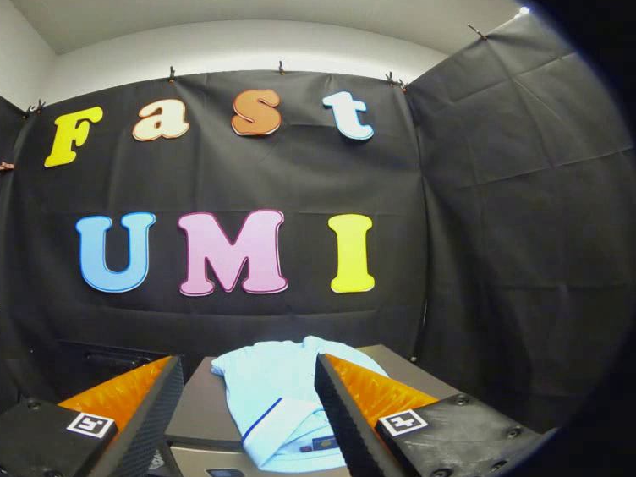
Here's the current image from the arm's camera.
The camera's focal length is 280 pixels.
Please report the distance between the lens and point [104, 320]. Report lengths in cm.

Close to 67.4 cm.

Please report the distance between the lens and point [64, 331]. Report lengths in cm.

Close to 60.9 cm.

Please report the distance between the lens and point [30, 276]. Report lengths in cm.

Close to 59.7 cm.

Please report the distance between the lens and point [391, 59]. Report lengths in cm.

Close to 120.7 cm.

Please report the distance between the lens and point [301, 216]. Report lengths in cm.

Close to 92.3 cm.

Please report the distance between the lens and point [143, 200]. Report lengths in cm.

Close to 79.2 cm.

